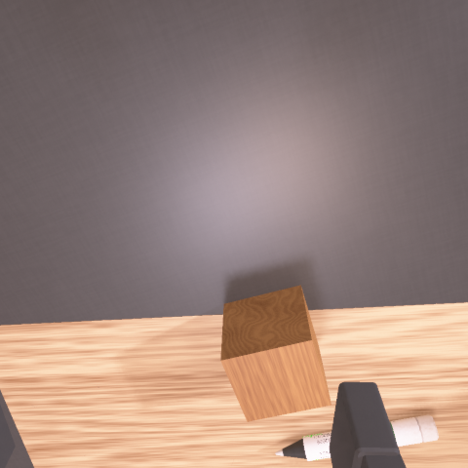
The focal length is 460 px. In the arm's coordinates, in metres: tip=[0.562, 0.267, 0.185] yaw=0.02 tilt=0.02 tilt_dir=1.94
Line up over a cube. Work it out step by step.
Cube: pixel (273, 355)
Going straight down, the gripper lands at: (206, 192)
Error right in the image: about 0.031 m
Error up in the image: about -0.062 m
Image right, in the arm's axes = (cos(yaw), sin(yaw)) = (cos(0.02), sin(0.02)) = (1.000, 0.020)
Image up, in the arm's axes = (-sin(yaw), cos(yaw)) = (-0.020, 1.000)
Move = error right * image right + error up * image up = 0.031 * (1.000, 0.020) + (-0.062) * (-0.020, 1.000) = (0.032, -0.061) m
Target = tip + move = (0.562, 0.267) + (0.032, -0.061) = (0.594, 0.206) m
Distance to move = sqrt(0.032^2 + (-0.061)^2) = 0.069 m
Lined up already (within 0.02 m)? 0.069 >= 0.02, so no
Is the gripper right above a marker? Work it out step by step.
Marker: pixel (401, 428)
Going straight down, the gripper lands at: (206, 192)
Error right in the image: about 0.114 m
Error up in the image: about -0.150 m
Image right, in the arm's axes = (cos(yaw), sin(yaw)) = (cos(0.02), sin(0.02)) = (1.000, 0.020)
Image up, in the arm's axes = (-sin(yaw), cos(yaw)) = (-0.020, 1.000)
Move = error right * image right + error up * image up = 0.114 * (1.000, 0.020) + (-0.150) * (-0.020, 1.000) = (0.117, -0.148) m
Target = tip + move = (0.562, 0.267) + (0.117, -0.148) = (0.679, 0.119) m
Distance to move = sqrt(0.117^2 + (-0.148)^2) = 0.189 m
Lined up (within 0.02 m)? 0.189 >= 0.02, so no
